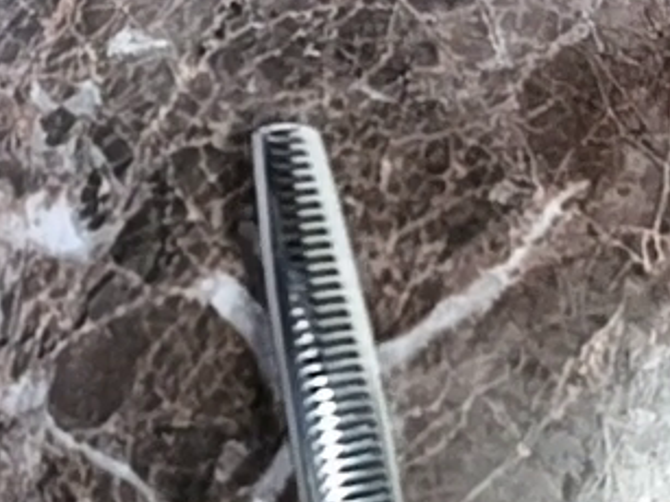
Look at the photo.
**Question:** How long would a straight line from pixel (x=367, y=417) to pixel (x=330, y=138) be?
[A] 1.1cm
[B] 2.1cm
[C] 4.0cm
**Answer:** [C] 4.0cm

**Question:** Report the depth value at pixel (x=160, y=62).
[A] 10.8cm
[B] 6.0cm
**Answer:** [A] 10.8cm

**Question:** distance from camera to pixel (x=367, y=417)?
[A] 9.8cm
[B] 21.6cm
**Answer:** [A] 9.8cm

